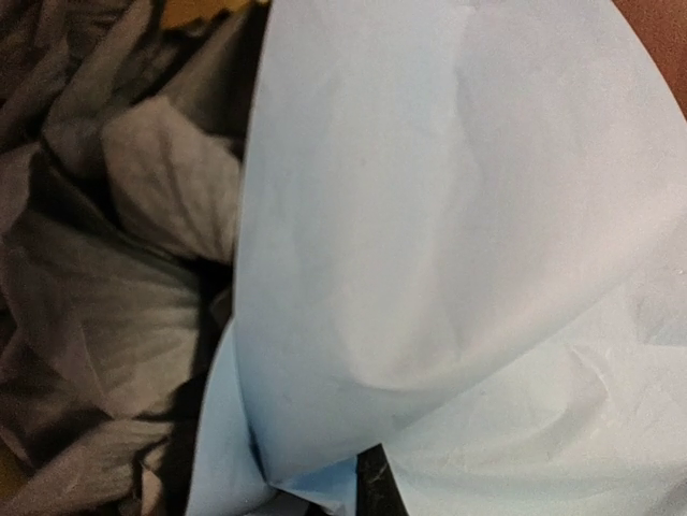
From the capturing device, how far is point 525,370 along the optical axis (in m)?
0.119

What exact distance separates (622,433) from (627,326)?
0.055m

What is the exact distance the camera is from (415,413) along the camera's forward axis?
0.343 feet

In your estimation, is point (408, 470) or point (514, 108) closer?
point (408, 470)

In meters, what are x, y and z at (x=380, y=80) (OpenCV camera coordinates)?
(0.010, -0.064, 0.111)

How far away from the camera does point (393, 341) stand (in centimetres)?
10.0

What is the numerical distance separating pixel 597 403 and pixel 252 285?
0.490ft

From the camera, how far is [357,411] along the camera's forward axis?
3.59 inches

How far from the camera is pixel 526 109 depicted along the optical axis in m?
0.128

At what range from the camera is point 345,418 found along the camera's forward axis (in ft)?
0.291

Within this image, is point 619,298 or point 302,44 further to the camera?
point 619,298

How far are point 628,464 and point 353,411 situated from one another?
0.161 m

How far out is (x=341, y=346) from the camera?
0.304 ft

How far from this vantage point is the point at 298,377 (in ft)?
0.282

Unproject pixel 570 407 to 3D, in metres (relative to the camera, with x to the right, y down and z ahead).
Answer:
(0.090, 0.057, 0.122)

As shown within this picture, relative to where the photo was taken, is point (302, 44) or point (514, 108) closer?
point (302, 44)

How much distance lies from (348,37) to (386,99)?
2.7 cm

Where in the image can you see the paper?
[462, 215]
